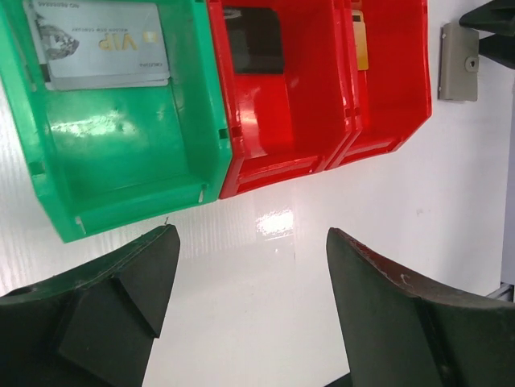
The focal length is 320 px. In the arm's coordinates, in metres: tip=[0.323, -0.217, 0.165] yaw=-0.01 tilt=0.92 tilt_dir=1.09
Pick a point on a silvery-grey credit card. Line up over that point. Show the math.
Silvery-grey credit card: pixel (99, 38)
Where the gripper would land: (178, 203)
Gap right in the image ≈ -0.051 m
Gap up in the image ≈ 0.125 m
Image right, in the arm's axes = (cos(yaw), sin(yaw)) = (cos(-0.01), sin(-0.01)) = (1.000, -0.010)
Image up, in the arm's axes = (-sin(yaw), cos(yaw)) = (0.010, 1.000)
Move = gap right × image right + gap up × image up = -0.051 × (1.000, -0.010) + 0.125 × (0.010, 1.000) = (-0.050, 0.126) m
Goal = tip + move = (0.323, -0.217) + (-0.050, 0.126) = (0.273, -0.091) m
Distance to move = √((-0.050)² + 0.126²) = 0.136 m
Already lined up (within 0.02 m)? 0.136 ≥ 0.02, so no
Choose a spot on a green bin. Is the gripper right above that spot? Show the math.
Green bin: pixel (117, 157)
Where the gripper would land: (178, 203)
Gap right in the image ≈ -0.040 m
Gap up in the image ≈ 0.037 m
Image right, in the arm's axes = (cos(yaw), sin(yaw)) = (cos(-0.01), sin(-0.01)) = (1.000, -0.010)
Image up, in the arm's axes = (-sin(yaw), cos(yaw)) = (0.010, 1.000)
Move = gap right × image right + gap up × image up = -0.040 × (1.000, -0.010) + 0.037 × (0.010, 1.000) = (-0.040, 0.037) m
Goal = tip + move = (0.323, -0.217) + (-0.040, 0.037) = (0.283, -0.180) m
Distance to move = √((-0.040)² + 0.037²) = 0.054 m
Lined up (within 0.02 m)? 0.054 ≥ 0.02, so no
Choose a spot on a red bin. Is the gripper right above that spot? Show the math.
Red bin: pixel (292, 109)
Where the gripper would land: (178, 203)
Gap right in the image ≈ 0.127 m
Gap up in the image ≈ 0.088 m
Image right, in the arm's axes = (cos(yaw), sin(yaw)) = (cos(-0.01), sin(-0.01)) = (1.000, -0.010)
Image up, in the arm's axes = (-sin(yaw), cos(yaw)) = (0.010, 1.000)
Move = gap right × image right + gap up × image up = 0.127 × (1.000, -0.010) + 0.088 × (0.010, 1.000) = (0.128, 0.087) m
Goal = tip + move = (0.323, -0.217) + (0.128, 0.087) = (0.451, -0.130) m
Distance to move = √(0.128² + 0.087²) = 0.155 m
Lined up (within 0.02 m)? 0.155 ≥ 0.02, so no
